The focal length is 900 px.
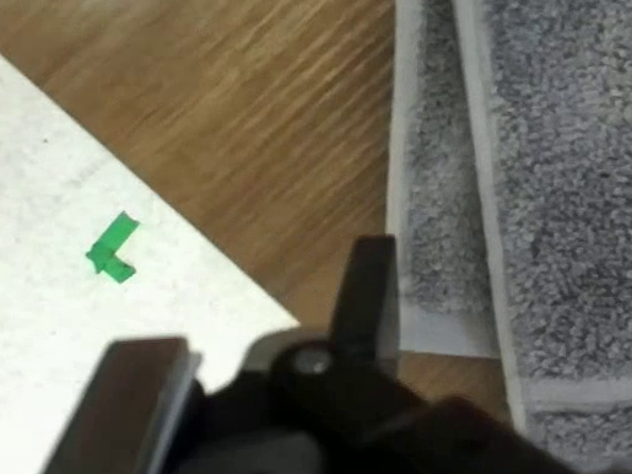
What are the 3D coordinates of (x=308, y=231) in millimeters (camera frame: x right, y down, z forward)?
(-1, -2, 258)

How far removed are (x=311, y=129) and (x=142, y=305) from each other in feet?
2.827

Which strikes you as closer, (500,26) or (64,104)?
(500,26)

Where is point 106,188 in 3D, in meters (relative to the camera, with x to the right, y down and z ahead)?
(-0.220, -0.055, 1.036)

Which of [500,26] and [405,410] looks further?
[500,26]

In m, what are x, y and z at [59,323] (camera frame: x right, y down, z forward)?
(-0.280, 0.095, 1.105)

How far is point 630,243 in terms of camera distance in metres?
0.212

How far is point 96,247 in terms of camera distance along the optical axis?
3.477 ft

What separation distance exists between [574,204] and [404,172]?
0.046 meters

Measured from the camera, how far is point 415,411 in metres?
0.099

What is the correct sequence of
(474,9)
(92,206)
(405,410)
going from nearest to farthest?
(405,410) < (474,9) < (92,206)

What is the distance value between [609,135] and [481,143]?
3.1cm

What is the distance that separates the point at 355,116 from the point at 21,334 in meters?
0.946

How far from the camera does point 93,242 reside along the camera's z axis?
41.69 inches

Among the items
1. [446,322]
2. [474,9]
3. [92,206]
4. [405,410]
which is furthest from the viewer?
[92,206]

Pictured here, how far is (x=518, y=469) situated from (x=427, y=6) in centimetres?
14.9

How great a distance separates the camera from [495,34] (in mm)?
202

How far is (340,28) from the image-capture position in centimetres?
23.5

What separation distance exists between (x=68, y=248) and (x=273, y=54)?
868mm

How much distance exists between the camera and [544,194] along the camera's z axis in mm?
213

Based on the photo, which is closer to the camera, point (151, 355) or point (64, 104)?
point (151, 355)

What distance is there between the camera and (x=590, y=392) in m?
0.223

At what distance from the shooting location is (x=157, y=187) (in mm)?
260
